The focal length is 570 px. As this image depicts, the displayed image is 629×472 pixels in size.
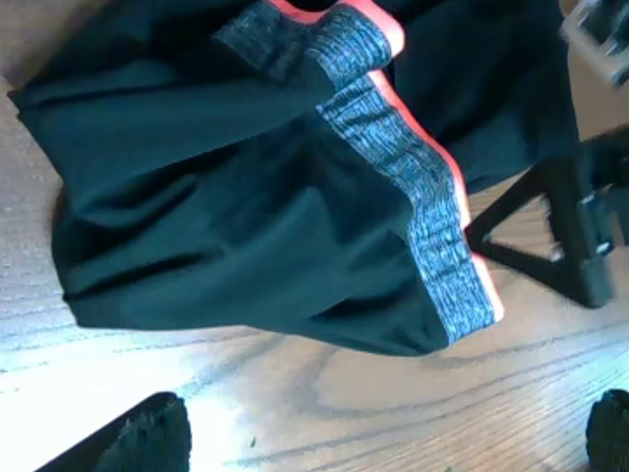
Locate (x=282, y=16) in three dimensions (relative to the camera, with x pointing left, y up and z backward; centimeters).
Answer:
(1.6, 11.0, -28.5)

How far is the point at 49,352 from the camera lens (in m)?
0.288

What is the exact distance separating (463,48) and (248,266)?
20.2cm

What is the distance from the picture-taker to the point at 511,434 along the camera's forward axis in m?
0.423

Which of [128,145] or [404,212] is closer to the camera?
[128,145]

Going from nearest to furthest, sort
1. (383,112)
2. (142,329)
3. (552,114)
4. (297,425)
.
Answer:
(142,329), (383,112), (297,425), (552,114)

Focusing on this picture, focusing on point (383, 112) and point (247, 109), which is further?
point (383, 112)

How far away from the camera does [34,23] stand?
27.7 centimetres

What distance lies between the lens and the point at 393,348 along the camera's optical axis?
0.340 meters

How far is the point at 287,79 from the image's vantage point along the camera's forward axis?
269mm

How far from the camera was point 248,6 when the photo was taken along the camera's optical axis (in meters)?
0.295

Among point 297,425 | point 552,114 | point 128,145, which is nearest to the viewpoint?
point 128,145

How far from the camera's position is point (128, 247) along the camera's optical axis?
0.862 feet

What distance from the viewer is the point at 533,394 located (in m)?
0.432

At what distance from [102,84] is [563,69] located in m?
0.307

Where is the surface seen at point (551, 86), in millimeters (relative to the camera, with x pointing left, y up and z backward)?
(-168, 107, -383)

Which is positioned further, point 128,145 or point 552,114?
point 552,114

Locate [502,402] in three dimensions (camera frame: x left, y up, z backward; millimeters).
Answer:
(-142, -127, -418)

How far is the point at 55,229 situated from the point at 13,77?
7.1 cm

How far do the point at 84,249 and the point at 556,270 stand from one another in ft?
0.689

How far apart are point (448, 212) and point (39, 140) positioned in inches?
8.34

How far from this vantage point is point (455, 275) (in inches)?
13.64

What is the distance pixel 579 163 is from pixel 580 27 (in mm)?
69
